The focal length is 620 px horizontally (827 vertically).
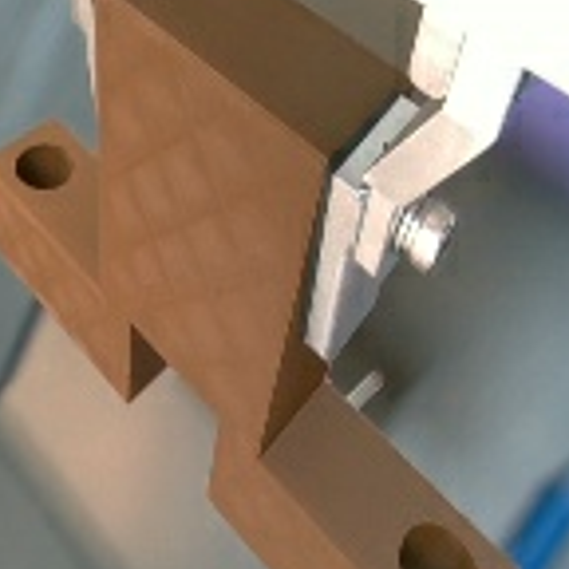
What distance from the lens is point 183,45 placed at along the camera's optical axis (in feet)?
0.380

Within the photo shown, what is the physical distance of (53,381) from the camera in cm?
48.6

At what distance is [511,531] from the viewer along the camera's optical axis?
1.257 feet

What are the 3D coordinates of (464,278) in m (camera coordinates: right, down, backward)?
(0.110, -0.002, -0.404)

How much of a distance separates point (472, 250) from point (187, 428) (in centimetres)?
21.4

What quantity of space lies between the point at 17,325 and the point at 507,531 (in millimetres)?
388

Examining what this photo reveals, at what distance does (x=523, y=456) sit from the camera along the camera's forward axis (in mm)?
387

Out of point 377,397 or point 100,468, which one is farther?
point 100,468

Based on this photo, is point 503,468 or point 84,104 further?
point 84,104

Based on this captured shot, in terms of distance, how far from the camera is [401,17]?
0.428 metres

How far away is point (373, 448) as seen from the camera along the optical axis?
0.536 ft

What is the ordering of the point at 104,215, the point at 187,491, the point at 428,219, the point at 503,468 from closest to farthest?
the point at 428,219 → the point at 104,215 → the point at 503,468 → the point at 187,491

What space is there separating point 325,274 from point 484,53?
0.041 metres

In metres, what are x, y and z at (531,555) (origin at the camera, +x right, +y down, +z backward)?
(0.138, 0.115, -0.362)

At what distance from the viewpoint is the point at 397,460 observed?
0.163 metres

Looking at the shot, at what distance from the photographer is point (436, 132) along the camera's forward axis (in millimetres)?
101

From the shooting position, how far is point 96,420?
0.472 m

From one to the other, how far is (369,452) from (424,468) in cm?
25.4

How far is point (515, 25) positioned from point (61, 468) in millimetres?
472

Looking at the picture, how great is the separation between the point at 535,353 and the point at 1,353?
40.5 cm

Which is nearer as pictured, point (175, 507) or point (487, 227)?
point (487, 227)

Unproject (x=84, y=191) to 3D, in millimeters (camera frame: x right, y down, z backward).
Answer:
(-64, -23, -193)

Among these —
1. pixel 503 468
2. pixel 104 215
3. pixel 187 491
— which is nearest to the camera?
pixel 104 215
